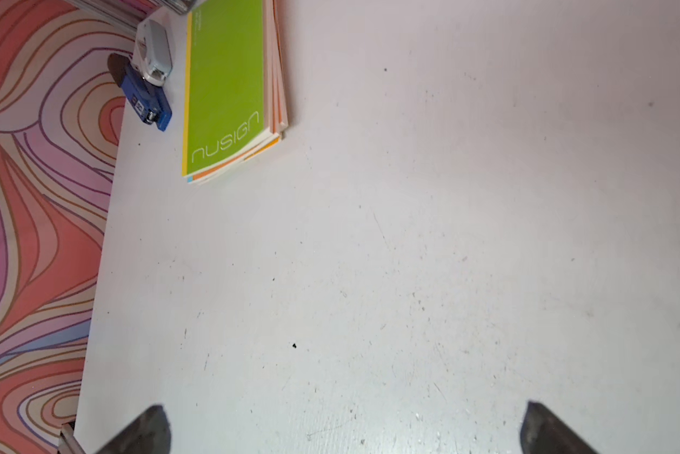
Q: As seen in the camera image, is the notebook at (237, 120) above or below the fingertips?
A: above
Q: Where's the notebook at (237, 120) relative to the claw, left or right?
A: left
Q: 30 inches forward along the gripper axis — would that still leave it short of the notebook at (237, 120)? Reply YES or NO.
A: NO
